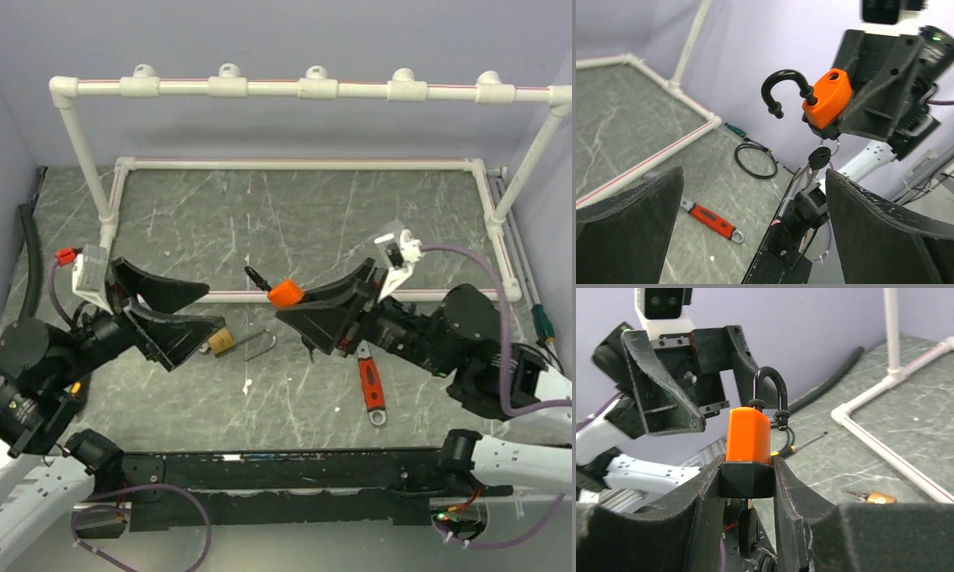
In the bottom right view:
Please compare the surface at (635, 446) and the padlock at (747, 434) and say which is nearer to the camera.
The padlock at (747, 434)

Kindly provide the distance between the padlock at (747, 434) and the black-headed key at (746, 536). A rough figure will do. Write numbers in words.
Fifty-four millimetres

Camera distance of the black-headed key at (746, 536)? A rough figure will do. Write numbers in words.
One hundred thirty-one millimetres

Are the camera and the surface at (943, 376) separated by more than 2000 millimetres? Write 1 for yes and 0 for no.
0

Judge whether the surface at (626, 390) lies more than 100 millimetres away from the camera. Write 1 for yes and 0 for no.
1

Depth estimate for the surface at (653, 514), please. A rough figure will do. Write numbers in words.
Sixty-two millimetres

